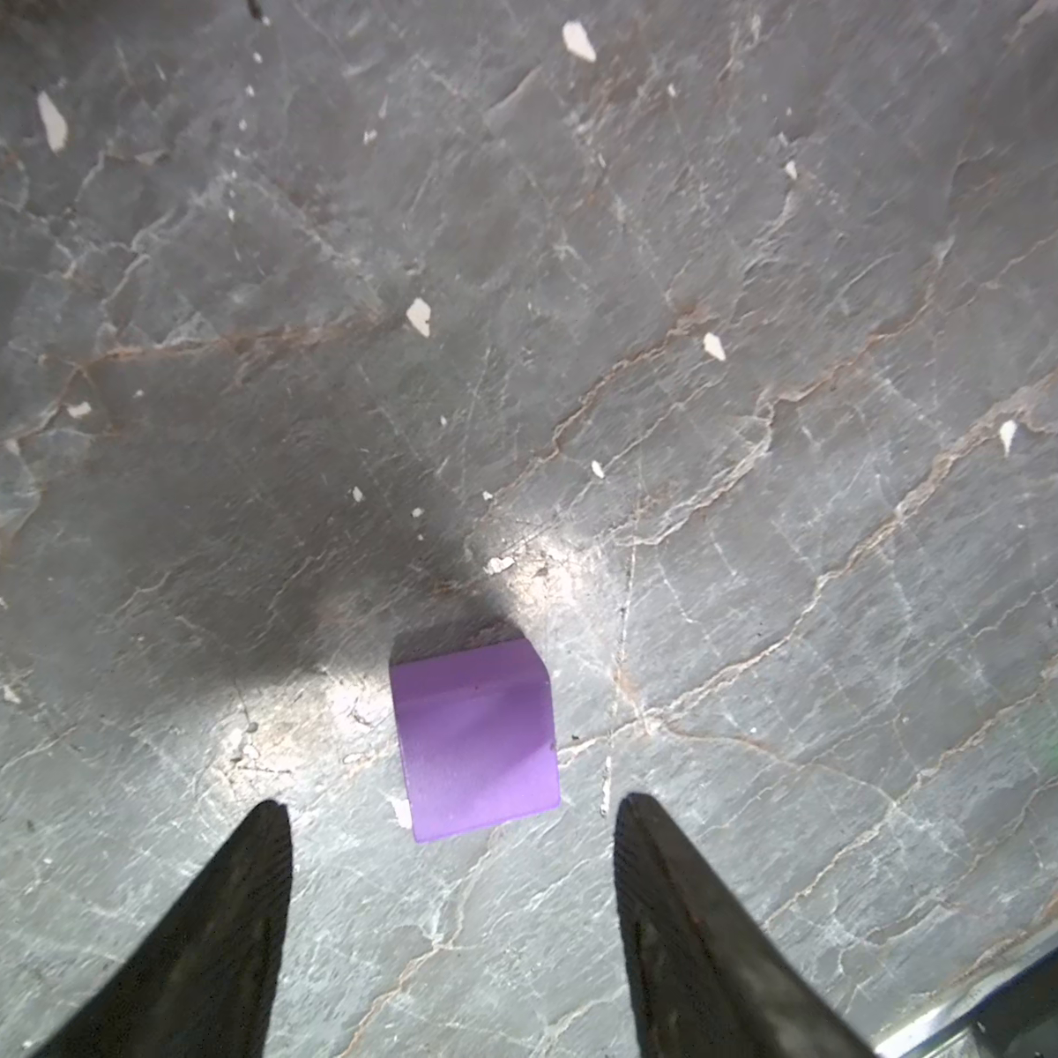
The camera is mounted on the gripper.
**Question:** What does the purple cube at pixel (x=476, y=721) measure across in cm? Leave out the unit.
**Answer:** 2.9

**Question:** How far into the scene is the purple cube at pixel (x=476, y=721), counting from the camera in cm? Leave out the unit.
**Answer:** 11.1

